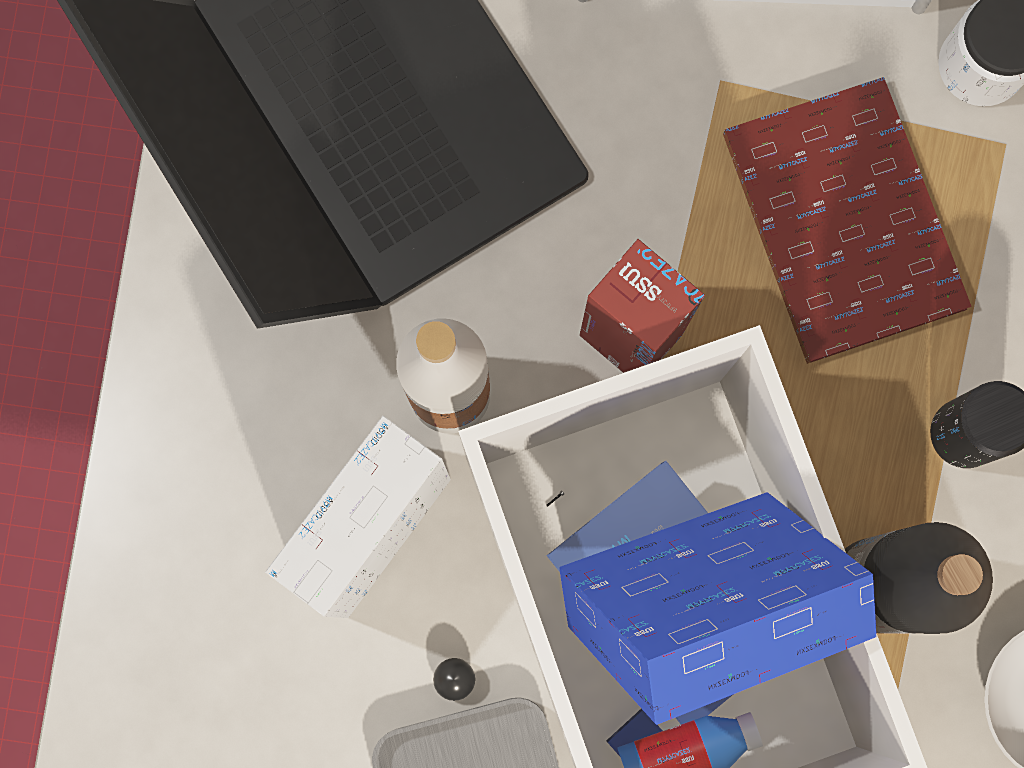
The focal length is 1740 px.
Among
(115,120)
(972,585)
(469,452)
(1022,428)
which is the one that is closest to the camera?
(972,585)

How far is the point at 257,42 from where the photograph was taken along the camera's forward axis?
1.665 meters

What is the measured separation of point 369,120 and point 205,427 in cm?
33.0

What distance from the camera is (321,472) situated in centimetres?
162.0

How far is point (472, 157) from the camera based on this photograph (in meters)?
1.650

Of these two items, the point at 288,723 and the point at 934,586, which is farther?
the point at 288,723

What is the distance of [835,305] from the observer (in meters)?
1.623

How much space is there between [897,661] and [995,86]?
0.537m

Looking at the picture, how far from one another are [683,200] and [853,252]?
167mm

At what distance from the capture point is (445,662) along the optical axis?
1.568m

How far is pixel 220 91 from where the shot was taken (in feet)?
5.274

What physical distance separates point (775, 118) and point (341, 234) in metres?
0.426

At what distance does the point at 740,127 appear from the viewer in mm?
1648

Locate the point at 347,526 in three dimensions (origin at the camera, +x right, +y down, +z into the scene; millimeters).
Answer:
(-133, 115, 1408)

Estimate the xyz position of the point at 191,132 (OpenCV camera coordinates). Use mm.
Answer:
(-280, -220, 1518)

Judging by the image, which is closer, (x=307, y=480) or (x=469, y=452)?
(x=469, y=452)

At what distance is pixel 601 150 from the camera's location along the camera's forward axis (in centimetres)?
166.3
